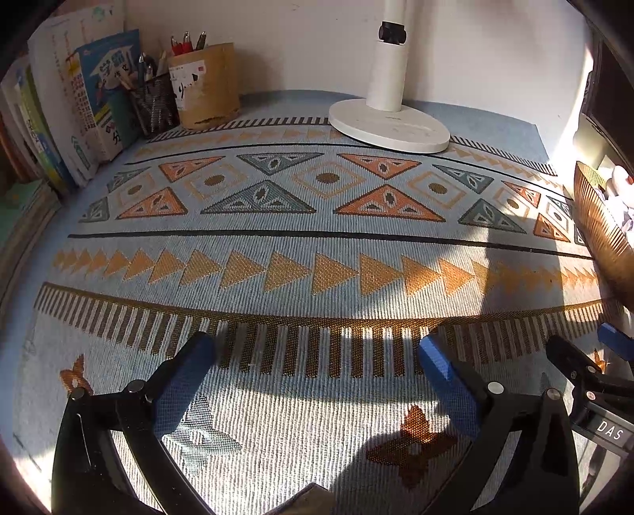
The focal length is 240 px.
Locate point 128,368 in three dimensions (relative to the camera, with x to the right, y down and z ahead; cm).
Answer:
(-10.4, 5.8, 9.8)

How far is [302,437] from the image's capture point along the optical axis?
8.6cm

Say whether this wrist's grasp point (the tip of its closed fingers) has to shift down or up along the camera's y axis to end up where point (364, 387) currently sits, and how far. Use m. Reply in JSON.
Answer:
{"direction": "down", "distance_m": 0.022}

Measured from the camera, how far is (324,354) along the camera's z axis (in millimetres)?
110

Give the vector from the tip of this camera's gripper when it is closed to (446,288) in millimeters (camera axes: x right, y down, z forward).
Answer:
(80, -20, 0)

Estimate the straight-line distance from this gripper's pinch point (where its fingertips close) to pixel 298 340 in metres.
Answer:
0.018

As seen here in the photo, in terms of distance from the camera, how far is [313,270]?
0.139 metres

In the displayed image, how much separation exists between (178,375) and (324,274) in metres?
0.092

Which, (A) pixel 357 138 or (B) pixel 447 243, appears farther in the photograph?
(A) pixel 357 138

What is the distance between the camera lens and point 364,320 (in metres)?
0.120

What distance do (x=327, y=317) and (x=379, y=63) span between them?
301mm

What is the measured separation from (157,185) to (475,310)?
0.283 m

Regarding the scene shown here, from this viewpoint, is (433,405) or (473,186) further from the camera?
(473,186)

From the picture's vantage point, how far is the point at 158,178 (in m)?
0.204

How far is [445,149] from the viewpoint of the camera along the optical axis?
0.244m

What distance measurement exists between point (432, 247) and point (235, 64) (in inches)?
13.04

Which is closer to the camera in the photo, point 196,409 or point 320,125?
point 196,409

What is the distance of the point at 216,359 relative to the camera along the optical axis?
10.6cm

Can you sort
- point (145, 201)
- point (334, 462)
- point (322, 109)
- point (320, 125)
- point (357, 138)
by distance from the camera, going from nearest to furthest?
point (334, 462) → point (145, 201) → point (357, 138) → point (320, 125) → point (322, 109)

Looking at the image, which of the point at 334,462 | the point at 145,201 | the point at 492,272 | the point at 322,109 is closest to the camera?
the point at 334,462

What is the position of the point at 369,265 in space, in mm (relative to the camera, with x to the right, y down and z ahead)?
(32, 1, 141)

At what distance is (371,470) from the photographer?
76mm

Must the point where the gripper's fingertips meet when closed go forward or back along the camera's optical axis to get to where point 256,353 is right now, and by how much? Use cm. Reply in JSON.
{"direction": "back", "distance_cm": 2.1}

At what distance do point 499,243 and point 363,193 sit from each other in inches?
4.77

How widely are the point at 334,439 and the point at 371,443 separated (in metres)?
0.017

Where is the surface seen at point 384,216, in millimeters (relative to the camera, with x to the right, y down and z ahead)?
(50, -34, 166)

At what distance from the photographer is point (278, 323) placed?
0.119 meters
